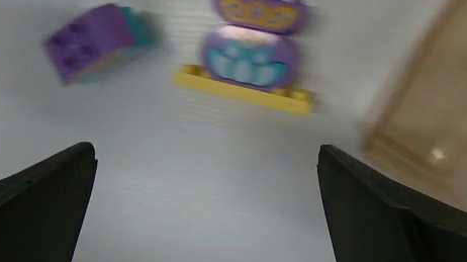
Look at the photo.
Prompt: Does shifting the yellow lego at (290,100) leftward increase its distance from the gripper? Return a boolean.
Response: false

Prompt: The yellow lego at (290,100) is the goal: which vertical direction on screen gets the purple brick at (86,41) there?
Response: down

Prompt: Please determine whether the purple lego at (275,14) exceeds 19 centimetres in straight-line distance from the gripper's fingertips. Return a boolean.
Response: false

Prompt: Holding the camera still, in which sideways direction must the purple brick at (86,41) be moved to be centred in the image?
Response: right

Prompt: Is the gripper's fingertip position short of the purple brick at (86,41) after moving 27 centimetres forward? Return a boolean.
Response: false

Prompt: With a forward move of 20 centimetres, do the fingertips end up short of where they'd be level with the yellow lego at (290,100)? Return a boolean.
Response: false

